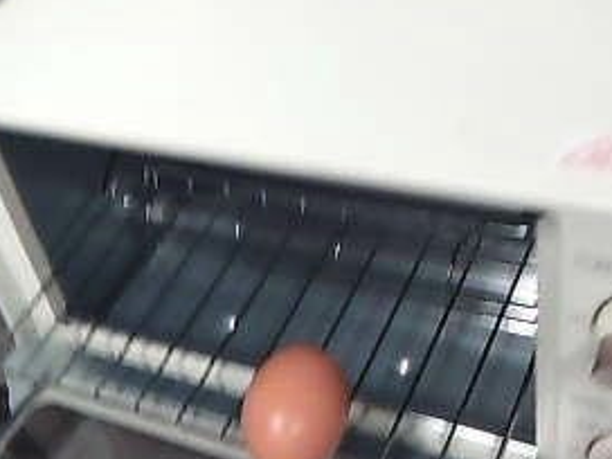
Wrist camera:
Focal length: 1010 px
**Camera-wise, the spot at pixel <336, 334> or the spot at pixel <300, 437>, which is closer?**
The spot at pixel <300, 437>.

**Depth reading at the egg at <293, 406>?**
427 mm.

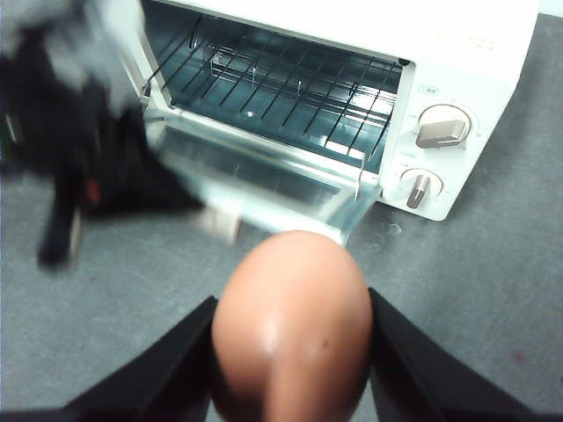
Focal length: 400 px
**Camera-wise, the oven at <493, 53> or the orange-brown egg at <290, 326>, which is closer?**
The orange-brown egg.

**Depth reading at the spot at pixel <19, 231>?**
440 mm.

